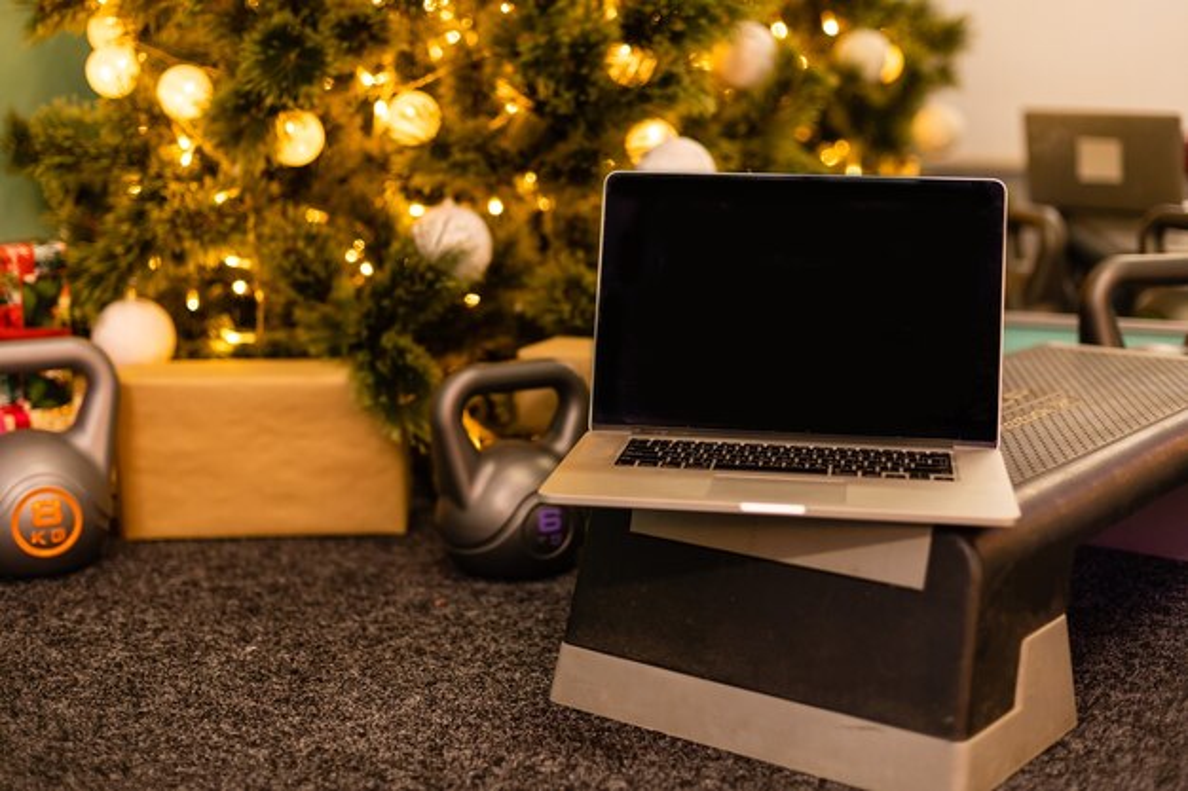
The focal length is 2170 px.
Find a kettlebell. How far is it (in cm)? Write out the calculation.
Pixel: (505, 475)
Edge pixels: (503, 577), (507, 361)
Apparent span = √((507 − 503)² + (577 − 361)²) = 216 px
Actual span ≈ 23.2 cm
Depth = focal length × actual span ÷ apparent span = 2170 × 23.2 ÷ 216 = 233.1 cm
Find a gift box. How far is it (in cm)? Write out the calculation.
Pixel: (253, 452)
Edge pixels: (120, 437), (408, 471)
Apparent span = √((408 − 120)² + (471 − 437)²) = 290 px
Actual span ≈ 33.1 cm
Depth = focal length × actual span ÷ apparent span = 2170 × 33.1 ÷ 290 = 247.7 cm
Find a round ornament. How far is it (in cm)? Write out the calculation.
Pixel: (135, 332)
Edge pixels: (95, 325), (175, 338)
Apparent span = √((175 − 95)² + (338 − 325)²) = 81 px
Actual span ≈ 9.3 cm
Depth = focal length × actual span ÷ apparent span = 2170 × 9.3 ÷ 81 = 249.1 cm
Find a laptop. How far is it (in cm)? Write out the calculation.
Pixel: (798, 349)
Edge pixels: (593, 357), (999, 342)
Apparent span = √((999 − 593)² + (357 − 342)²) = 406 px
Actual span ≈ 36.6 cm
Depth = focal length × actual span ÷ apparent span = 2170 × 36.6 ÷ 406 = 195.6 cm
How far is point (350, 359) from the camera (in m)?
2.456
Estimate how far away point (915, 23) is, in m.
3.248
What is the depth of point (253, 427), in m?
2.455
